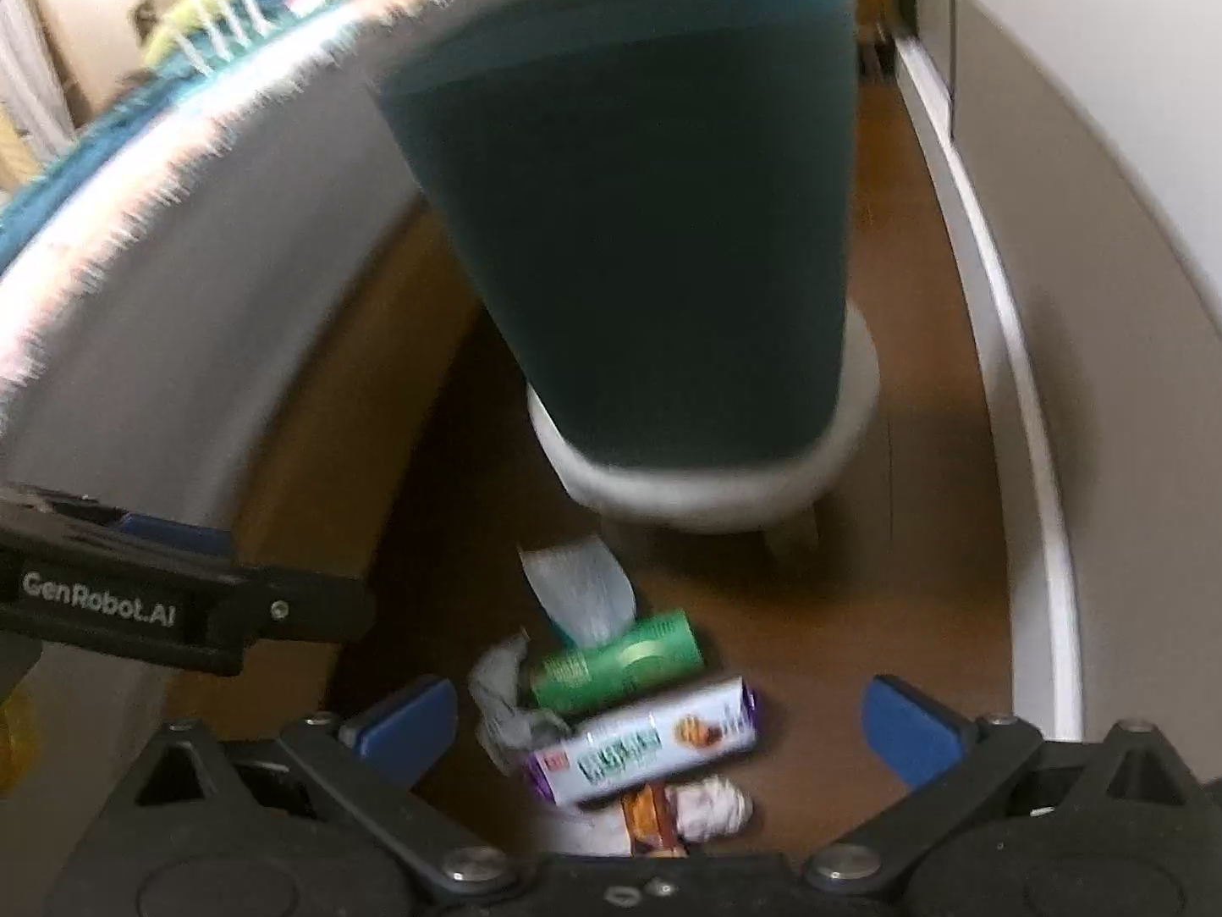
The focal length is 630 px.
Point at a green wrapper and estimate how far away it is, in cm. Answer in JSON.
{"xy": [575, 682], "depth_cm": 50.5}
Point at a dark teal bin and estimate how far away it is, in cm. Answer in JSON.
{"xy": [632, 150], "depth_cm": 21.4}
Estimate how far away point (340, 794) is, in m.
0.07
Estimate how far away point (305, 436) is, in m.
0.37
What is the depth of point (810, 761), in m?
0.50
